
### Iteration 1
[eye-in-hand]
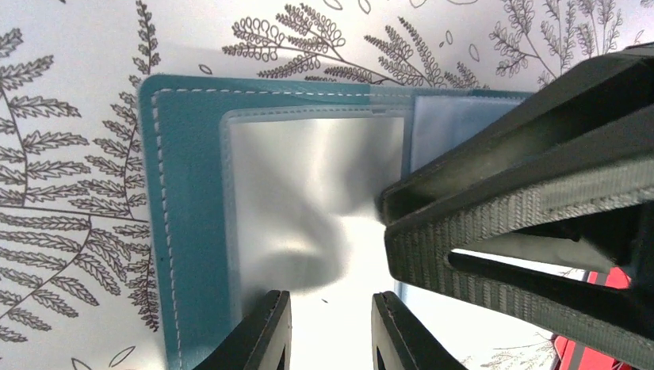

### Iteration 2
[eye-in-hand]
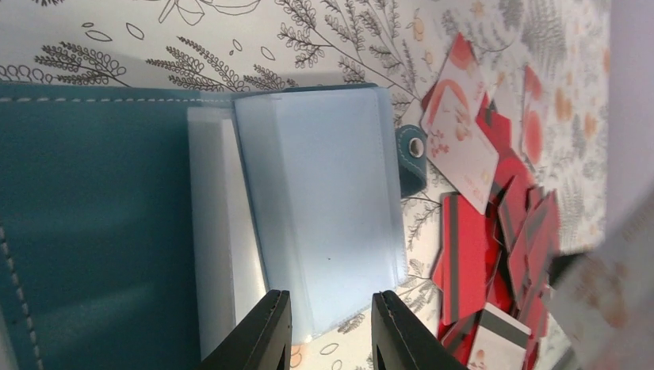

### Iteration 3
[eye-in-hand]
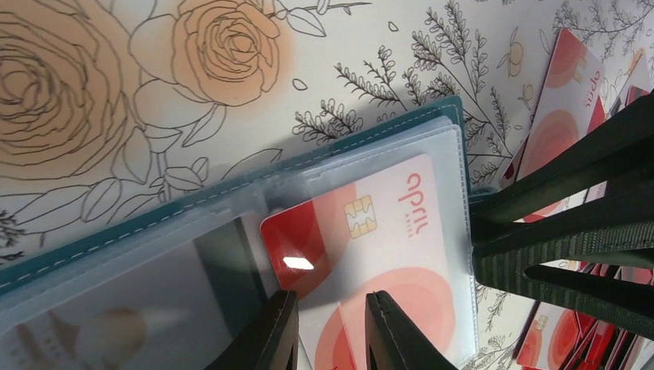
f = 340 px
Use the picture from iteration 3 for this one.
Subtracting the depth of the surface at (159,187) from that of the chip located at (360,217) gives 2.0 centimetres.
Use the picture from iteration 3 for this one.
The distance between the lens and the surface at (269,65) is 8.9 centimetres.
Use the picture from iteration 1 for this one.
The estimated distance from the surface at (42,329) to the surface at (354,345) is 8.7 centimetres.
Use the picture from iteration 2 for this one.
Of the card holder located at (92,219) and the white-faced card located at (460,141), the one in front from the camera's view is the card holder.
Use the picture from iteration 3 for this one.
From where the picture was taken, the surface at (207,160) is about 8.5 centimetres away.
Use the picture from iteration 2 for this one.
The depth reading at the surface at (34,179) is 8.1 centimetres.
